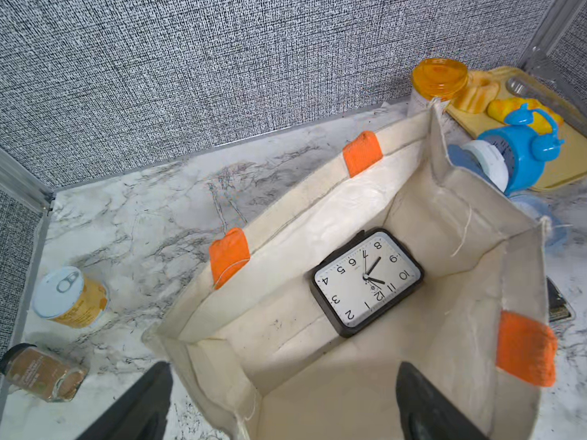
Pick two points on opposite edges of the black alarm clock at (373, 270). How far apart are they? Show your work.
True span ≈ 15.6 cm
Edges: (322, 309), (404, 248)
Span in pixels = √((404 − 322)² + (309 − 248)²) = 102 px
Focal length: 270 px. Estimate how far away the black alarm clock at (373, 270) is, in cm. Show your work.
Depth = focal length × true span ÷ span in pixels = 270 × 15.6 ÷ 102 = 41.3 cm
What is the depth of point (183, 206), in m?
0.520
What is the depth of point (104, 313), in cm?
43.1
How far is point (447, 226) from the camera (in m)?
0.286
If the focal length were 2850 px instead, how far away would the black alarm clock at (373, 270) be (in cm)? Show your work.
Depth = focal length × true span ÷ span in pixels = 2850 × 15.6 ÷ 102 = 435.9 cm
